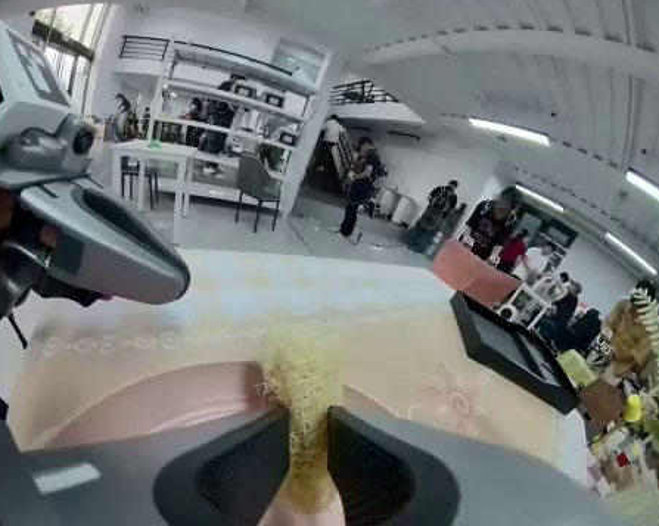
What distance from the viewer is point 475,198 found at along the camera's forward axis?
4411 mm

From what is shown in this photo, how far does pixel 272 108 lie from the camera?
102.86 inches

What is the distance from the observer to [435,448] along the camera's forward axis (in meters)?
0.051

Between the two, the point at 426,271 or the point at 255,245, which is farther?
the point at 255,245

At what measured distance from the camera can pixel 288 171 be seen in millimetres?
3472

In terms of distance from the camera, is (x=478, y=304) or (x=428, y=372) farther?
(x=478, y=304)

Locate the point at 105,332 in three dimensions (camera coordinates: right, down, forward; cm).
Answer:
(-18.8, 5.2, 12.8)

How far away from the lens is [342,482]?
0.072m

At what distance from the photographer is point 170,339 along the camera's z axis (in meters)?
0.155

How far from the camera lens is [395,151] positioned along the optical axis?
5.307 metres

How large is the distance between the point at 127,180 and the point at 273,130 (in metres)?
2.104

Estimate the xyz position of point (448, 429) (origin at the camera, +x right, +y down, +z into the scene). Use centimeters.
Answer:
(12.7, 16.5, 17.6)

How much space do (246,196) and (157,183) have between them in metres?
1.195

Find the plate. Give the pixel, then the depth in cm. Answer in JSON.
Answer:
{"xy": [124, 404], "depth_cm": 7.6}

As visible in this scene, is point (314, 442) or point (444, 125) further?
point (444, 125)

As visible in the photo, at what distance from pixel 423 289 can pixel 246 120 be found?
3.528 meters

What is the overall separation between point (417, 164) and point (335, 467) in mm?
5926

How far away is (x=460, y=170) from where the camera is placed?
14.738 feet
